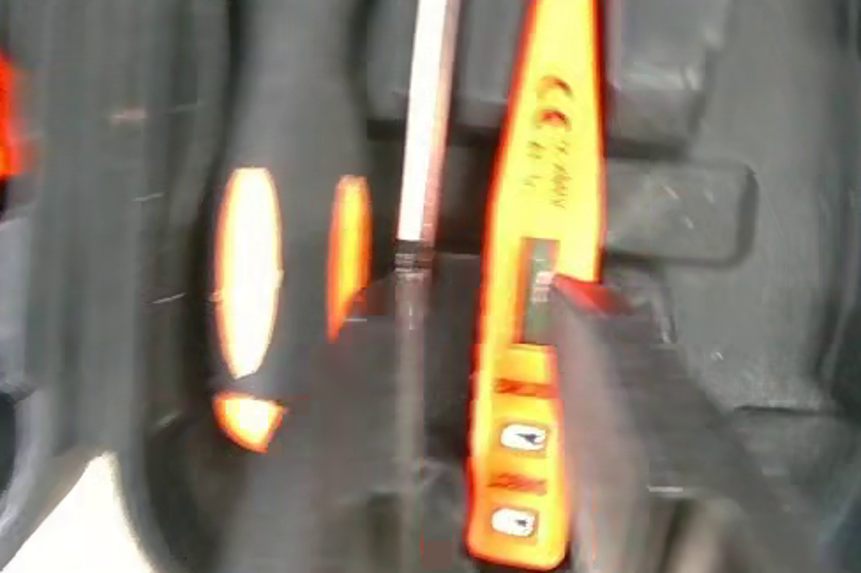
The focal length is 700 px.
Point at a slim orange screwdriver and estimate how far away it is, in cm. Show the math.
Location: (547, 205)
Endpoints: (494, 196), (604, 207)
Apparent size = √((604 − 494)² + (207 − 196)²) = 111 px
Real size ≈ 1.7 cm
Distance from the camera = focal length × real size / apparent size = 700 × 1.7 / 111 = 10.7 cm
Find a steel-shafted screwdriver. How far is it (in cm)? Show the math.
Location: (291, 214)
Endpoints: (228, 143), (366, 143)
Apparent size = 366 − 228 = 138 px
Real size ≈ 2.1 cm
Distance from the camera = focal length × real size / apparent size = 700 × 2.1 / 138 = 10.7 cm
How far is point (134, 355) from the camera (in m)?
0.10
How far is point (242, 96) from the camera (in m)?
0.11
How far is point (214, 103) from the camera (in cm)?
10.8
